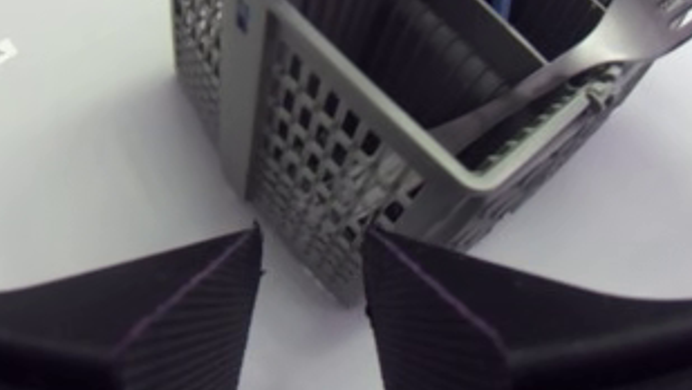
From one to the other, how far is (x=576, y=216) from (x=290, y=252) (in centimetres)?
15.2

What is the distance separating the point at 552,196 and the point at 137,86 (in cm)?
21.9

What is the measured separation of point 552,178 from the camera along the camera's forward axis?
260 mm

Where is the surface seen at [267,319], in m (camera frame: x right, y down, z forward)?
(-0.030, 0.050, 0.197)

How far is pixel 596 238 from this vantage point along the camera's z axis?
0.818 feet

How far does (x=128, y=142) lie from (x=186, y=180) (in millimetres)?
34

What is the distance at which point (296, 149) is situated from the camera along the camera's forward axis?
153 mm

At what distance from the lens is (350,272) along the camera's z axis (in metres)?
0.178

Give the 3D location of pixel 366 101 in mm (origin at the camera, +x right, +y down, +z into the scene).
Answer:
(5, -21, 115)

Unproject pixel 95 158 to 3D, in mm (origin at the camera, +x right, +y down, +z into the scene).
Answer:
(-112, -14, 208)

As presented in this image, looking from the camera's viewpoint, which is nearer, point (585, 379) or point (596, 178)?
point (585, 379)

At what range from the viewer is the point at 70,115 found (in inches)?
8.39

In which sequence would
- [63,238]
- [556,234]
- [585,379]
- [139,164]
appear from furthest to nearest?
[556,234], [139,164], [63,238], [585,379]

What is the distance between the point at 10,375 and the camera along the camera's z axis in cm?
4.1

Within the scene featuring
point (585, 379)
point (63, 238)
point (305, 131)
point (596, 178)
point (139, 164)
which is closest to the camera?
point (585, 379)

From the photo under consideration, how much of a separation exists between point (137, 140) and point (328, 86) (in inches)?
5.15

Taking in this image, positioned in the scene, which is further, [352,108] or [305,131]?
[305,131]

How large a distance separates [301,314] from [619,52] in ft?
0.499

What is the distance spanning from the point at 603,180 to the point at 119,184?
255 millimetres

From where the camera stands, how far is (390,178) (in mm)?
125

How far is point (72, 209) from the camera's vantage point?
19.5 cm

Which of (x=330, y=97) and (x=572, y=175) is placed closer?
(x=330, y=97)

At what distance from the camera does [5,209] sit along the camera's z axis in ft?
0.611
